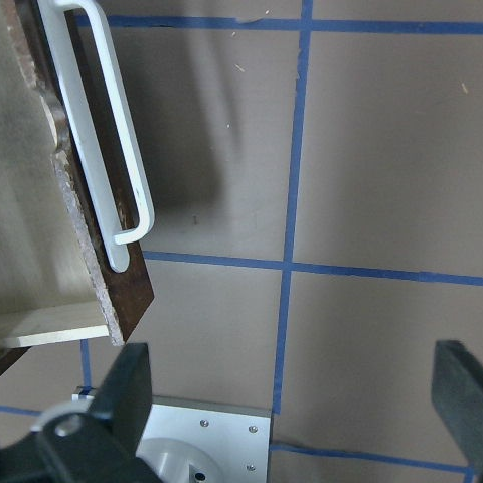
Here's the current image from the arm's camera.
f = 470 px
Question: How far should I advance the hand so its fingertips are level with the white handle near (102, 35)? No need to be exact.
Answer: about 17 centimeters

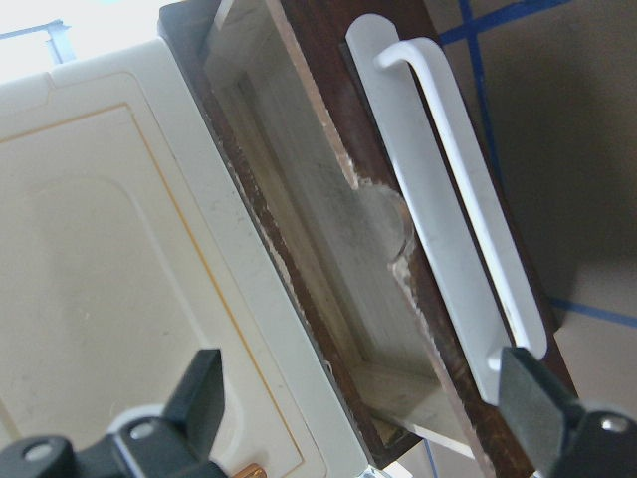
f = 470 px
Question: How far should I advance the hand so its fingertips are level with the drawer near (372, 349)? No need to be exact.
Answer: about 24 centimeters

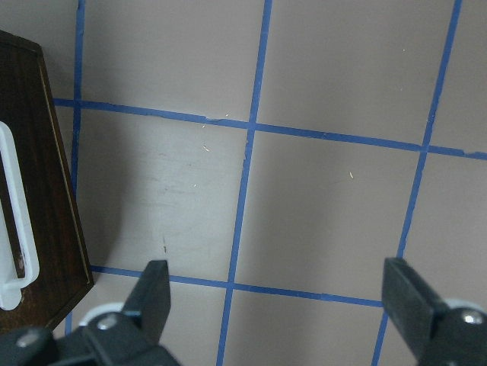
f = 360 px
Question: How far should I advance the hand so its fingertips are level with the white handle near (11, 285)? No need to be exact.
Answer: about 16 centimeters

